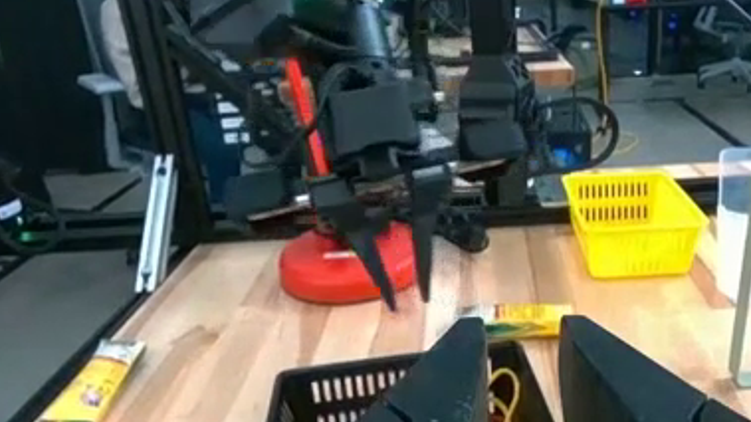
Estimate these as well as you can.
in-plane offset from the gripper's centerline to the black basket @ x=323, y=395: 10.3 centimetres to the left and 17.5 centimetres down
remaining gripper advance to the black basket: 25.0 centimetres
